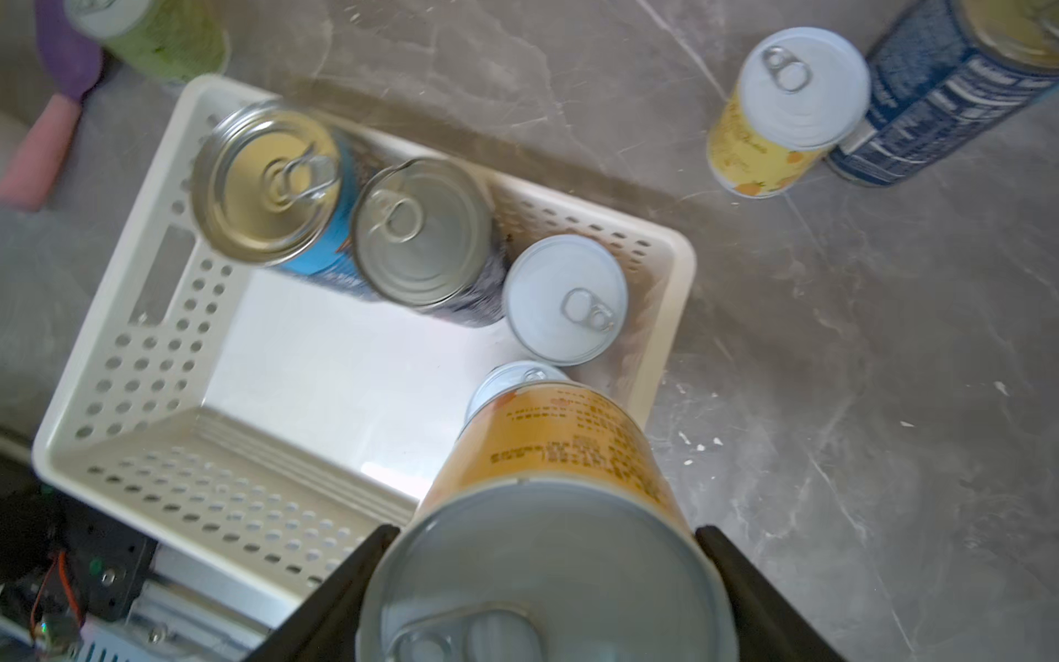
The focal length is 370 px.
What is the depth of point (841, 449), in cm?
26.6
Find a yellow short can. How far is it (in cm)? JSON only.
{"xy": [785, 109], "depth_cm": 23.0}
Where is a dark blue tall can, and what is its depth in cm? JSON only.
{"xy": [939, 97], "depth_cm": 20.3}
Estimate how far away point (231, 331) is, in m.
0.31
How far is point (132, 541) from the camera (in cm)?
28.5
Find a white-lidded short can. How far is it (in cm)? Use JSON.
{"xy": [564, 298], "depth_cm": 23.0}
